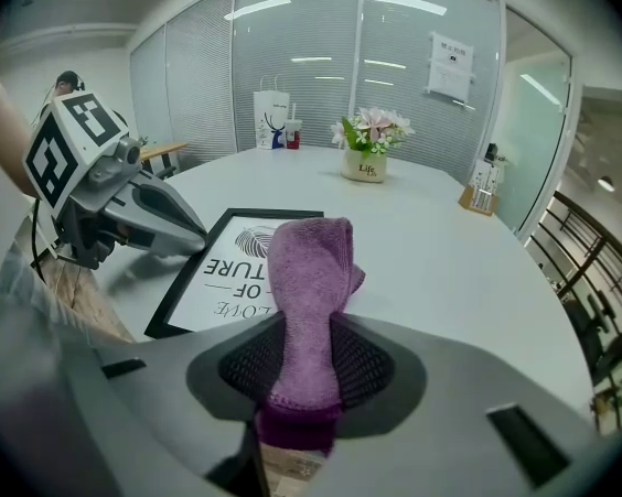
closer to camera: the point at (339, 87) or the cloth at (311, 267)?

The cloth at (311, 267) is closer to the camera.

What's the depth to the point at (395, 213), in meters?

Close to 0.291 meters.

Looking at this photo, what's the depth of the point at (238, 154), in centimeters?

About 64.0 centimeters from the camera.

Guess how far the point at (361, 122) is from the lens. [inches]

12.3 inches from the camera.

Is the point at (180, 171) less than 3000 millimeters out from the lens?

Yes

